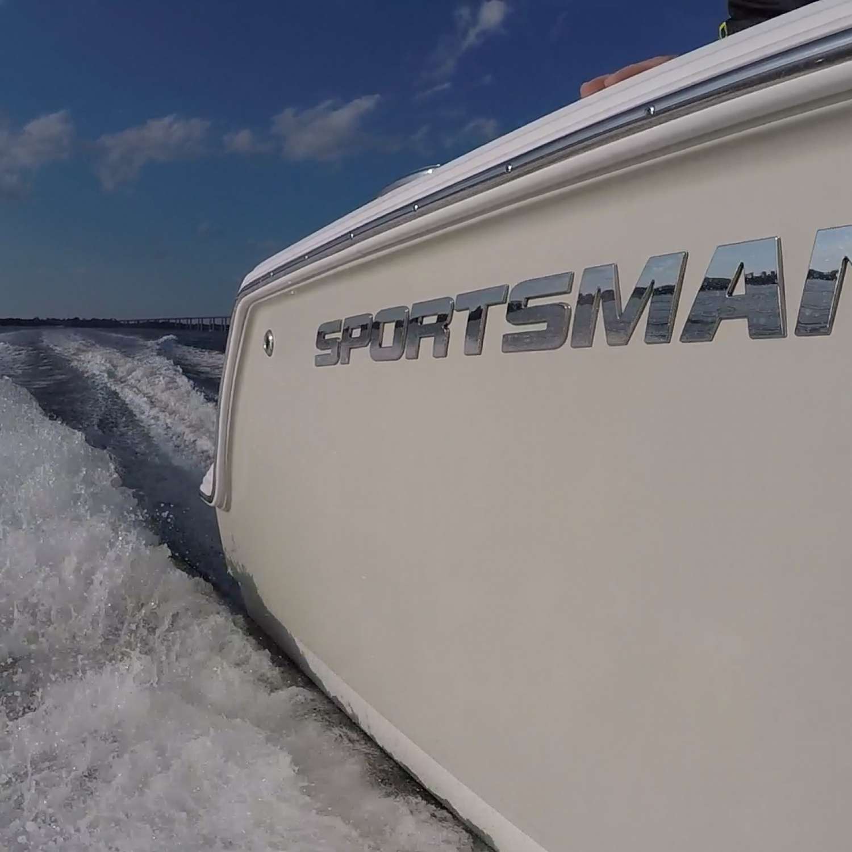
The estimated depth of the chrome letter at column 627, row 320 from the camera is 162 cm.
